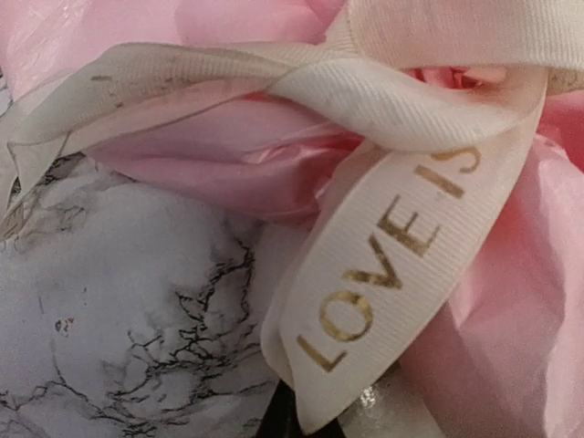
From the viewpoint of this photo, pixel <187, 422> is 9.0 centimetres away.
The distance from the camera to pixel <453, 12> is 4.3 centimetres.
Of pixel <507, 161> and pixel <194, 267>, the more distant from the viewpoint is pixel <194, 267>.
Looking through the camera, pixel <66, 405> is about 8.5 centimetres away.
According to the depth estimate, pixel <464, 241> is 4.1 centimetres from the camera.
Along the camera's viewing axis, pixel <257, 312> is 10.0 centimetres out.
